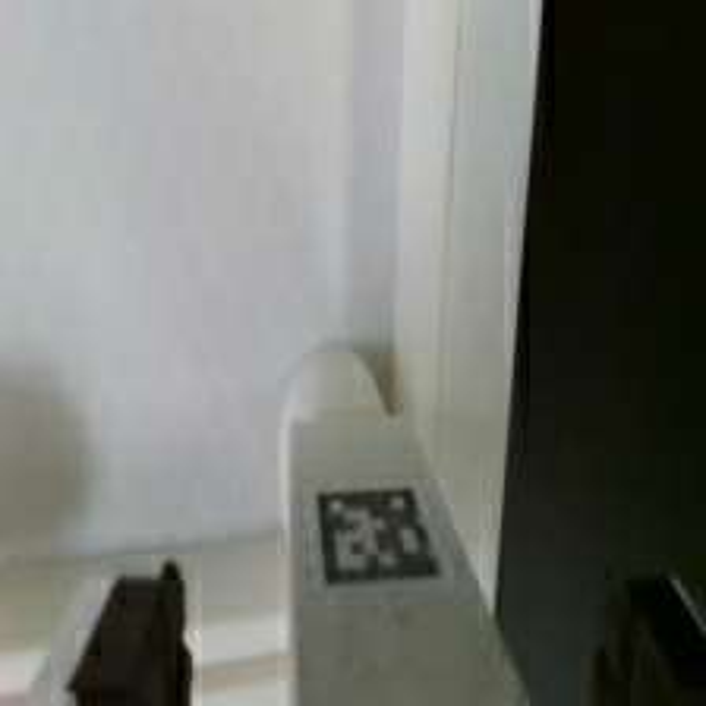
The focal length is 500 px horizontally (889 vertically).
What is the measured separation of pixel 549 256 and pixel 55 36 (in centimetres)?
14.8

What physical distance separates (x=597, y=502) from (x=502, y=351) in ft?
0.258

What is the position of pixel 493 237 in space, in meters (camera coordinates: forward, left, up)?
(0.131, -0.035, 0.016)

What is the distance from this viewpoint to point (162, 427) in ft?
0.486

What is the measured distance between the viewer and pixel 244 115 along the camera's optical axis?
0.137 meters

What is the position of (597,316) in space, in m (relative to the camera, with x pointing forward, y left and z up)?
(0.173, -0.083, 0.006)

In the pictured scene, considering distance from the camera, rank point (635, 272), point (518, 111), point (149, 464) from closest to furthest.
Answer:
point (518, 111)
point (149, 464)
point (635, 272)

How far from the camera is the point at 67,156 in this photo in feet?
0.428

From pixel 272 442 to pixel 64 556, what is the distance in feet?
0.209

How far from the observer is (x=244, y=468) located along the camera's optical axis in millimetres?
155

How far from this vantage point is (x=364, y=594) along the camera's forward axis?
87 millimetres

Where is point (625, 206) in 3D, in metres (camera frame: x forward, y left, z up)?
(0.168, -0.090, 0.027)

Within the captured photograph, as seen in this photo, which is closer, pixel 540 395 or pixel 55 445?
pixel 55 445

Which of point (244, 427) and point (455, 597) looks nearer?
point (455, 597)

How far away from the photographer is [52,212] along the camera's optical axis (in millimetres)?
132

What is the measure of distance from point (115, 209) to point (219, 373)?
0.038 metres

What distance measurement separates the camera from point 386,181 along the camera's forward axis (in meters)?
0.149

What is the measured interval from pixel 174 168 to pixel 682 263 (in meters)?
0.170

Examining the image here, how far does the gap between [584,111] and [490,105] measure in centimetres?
5.2

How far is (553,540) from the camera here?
0.187m

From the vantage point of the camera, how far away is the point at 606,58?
157 millimetres

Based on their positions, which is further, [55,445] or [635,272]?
[635,272]

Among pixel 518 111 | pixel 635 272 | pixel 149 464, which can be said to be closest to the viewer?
pixel 518 111
